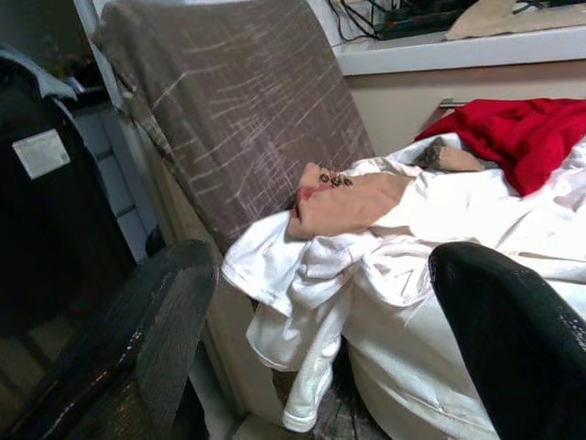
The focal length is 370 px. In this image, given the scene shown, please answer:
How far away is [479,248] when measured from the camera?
0.290 feet

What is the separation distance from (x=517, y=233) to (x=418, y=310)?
133 millimetres

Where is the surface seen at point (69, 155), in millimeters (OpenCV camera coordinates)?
(-337, -96, 552)

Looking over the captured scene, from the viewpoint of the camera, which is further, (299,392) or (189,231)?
(189,231)

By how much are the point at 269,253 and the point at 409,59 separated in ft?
1.258

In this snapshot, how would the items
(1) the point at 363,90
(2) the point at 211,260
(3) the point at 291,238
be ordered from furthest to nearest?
(1) the point at 363,90 → (3) the point at 291,238 → (2) the point at 211,260

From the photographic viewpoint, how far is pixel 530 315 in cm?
6.5

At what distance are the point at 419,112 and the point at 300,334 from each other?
0.413 m

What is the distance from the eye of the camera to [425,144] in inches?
17.61

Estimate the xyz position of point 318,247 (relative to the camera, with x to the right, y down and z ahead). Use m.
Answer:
(0.019, 0.023, 0.306)

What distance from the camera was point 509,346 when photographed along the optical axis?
0.070 meters

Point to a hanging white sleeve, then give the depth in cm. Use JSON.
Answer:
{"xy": [302, 368], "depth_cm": 34.8}

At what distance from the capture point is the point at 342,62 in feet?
1.952

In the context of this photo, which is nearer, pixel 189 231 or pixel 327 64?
pixel 327 64

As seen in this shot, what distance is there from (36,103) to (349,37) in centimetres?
57.5

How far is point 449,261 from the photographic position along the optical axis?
0.093 m

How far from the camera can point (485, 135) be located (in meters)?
0.423

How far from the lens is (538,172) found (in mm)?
364
